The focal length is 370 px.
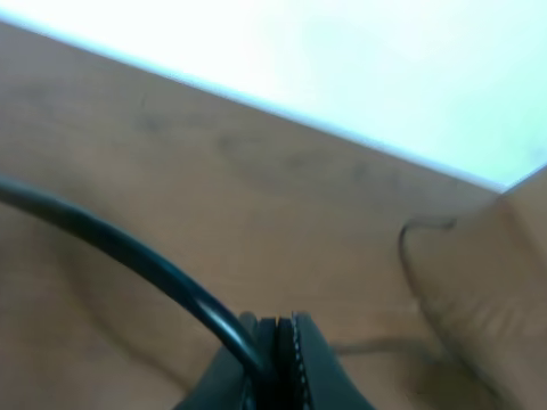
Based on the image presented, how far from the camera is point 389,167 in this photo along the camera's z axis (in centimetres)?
67.9

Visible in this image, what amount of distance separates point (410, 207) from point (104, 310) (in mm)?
515

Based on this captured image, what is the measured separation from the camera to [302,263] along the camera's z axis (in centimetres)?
42.6

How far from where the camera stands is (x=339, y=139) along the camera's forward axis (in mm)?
637

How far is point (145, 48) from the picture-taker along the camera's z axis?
0.451 m

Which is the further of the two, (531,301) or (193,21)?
(531,301)

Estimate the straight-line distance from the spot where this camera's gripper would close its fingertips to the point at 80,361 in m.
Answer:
0.226

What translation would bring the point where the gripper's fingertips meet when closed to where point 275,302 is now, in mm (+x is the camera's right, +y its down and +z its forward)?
(2, 65, 281)

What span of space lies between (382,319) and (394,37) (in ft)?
1.247

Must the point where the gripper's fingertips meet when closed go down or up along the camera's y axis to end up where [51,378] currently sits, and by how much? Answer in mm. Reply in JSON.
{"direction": "down", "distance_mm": 82}

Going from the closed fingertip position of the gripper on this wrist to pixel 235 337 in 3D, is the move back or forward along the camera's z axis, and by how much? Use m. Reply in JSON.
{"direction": "back", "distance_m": 0.029}

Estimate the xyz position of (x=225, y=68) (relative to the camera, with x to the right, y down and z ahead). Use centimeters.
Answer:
(-6.5, -18.3, 49.6)

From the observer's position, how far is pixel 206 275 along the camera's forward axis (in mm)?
352

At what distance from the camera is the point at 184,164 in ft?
1.363

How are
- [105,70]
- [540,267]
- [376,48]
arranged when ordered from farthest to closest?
[540,267]
[376,48]
[105,70]

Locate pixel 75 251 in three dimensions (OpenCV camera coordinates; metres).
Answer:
(-0.160, 0.037, 0.301)

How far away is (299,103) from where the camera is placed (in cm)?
57.2

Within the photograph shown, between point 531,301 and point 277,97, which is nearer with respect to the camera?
point 277,97

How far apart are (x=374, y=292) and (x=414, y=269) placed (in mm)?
109

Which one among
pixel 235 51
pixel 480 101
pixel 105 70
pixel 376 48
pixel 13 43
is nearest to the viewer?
pixel 13 43

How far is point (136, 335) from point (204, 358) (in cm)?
5.9

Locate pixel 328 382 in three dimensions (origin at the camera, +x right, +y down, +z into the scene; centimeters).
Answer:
(0.9, 2.9, 6.0)

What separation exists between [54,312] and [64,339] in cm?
2.2

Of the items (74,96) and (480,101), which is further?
(480,101)

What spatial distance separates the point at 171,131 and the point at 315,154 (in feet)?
0.753

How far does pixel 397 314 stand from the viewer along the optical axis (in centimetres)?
46.3

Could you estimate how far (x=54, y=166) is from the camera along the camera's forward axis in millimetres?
331
